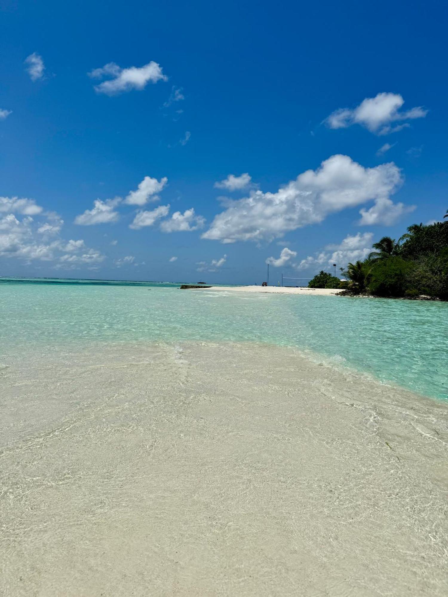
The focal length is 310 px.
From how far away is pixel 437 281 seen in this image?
1081 inches

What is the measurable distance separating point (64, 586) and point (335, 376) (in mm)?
4546

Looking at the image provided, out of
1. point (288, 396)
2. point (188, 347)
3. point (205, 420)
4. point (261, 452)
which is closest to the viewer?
point (261, 452)

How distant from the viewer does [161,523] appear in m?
1.95

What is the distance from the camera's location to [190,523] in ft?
6.40

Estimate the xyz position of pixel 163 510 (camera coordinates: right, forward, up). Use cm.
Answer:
(-39, 206, -139)

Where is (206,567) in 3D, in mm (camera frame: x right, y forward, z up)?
(-90, 1654, -1417)

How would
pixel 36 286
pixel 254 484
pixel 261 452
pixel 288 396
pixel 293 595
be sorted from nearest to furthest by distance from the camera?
pixel 293 595 → pixel 254 484 → pixel 261 452 → pixel 288 396 → pixel 36 286

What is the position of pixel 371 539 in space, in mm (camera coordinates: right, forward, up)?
(871, 1860, -1429)

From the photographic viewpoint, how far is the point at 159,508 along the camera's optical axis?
6.82 feet

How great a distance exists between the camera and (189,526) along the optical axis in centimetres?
193

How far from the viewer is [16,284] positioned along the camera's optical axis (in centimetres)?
6041

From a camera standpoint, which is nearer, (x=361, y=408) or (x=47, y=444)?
(x=47, y=444)

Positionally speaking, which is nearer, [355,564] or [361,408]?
[355,564]

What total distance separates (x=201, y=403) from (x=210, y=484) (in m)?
1.64

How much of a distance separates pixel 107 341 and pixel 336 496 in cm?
650

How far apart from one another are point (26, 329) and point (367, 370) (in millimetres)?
8885

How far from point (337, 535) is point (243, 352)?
4943mm

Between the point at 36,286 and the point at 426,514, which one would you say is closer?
the point at 426,514

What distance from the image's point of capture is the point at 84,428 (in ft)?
10.5

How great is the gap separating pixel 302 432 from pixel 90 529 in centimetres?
210

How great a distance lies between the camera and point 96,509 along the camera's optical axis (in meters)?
2.05

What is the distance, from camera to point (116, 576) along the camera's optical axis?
1.59m
